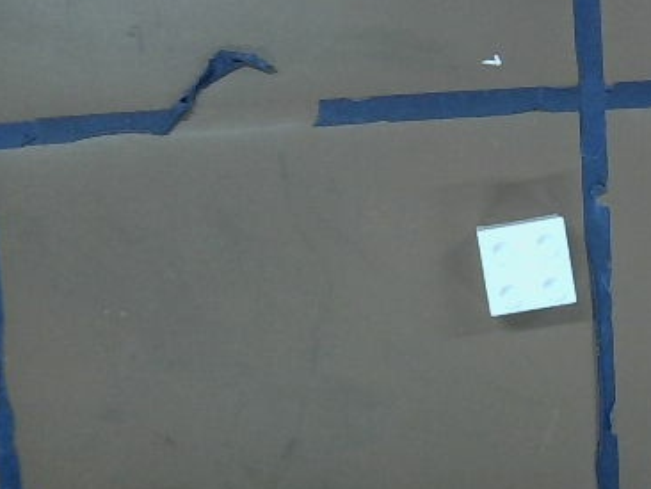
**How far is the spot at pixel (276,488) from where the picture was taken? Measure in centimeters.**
31.8 centimeters

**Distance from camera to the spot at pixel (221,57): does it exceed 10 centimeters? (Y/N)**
Y

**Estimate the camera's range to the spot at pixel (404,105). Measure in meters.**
0.308 meters

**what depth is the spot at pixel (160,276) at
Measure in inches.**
12.6 inches

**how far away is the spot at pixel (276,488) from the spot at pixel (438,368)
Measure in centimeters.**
7.7 centimeters

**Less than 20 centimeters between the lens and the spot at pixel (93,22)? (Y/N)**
N

